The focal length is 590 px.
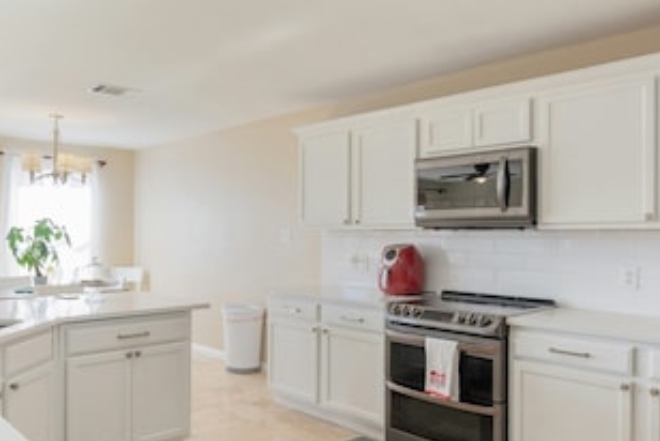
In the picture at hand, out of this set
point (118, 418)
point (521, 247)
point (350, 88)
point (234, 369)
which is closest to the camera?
point (118, 418)

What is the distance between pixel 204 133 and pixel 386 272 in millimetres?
2996

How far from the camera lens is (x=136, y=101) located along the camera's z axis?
14.9 ft

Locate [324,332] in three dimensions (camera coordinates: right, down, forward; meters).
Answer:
(-0.05, 0.73, 3.85)

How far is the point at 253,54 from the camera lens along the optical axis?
11.2 ft

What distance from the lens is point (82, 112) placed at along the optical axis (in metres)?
4.92

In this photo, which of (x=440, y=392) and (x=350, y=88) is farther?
(x=350, y=88)

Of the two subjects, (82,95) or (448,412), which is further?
(82,95)

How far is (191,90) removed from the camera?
4.23m

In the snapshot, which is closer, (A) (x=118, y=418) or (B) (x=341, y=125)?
(A) (x=118, y=418)

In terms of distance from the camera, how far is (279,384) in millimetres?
4154

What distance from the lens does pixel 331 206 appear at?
13.8 ft

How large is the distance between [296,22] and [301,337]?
209 centimetres

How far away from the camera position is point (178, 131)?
19.4 feet

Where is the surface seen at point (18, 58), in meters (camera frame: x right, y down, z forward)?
(-1.88, -0.97, 3.43)

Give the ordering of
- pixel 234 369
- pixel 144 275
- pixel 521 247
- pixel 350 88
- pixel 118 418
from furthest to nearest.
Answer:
pixel 144 275 > pixel 234 369 > pixel 350 88 > pixel 521 247 > pixel 118 418

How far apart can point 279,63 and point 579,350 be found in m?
2.29

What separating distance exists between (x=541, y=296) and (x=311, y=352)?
4.86 ft

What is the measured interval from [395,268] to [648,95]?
5.69 ft

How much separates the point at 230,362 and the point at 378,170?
2.38 m

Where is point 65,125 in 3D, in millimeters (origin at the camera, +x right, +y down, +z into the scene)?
(-2542, -911, 5499)

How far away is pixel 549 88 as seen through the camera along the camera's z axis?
3.08 m

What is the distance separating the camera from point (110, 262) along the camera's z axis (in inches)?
271
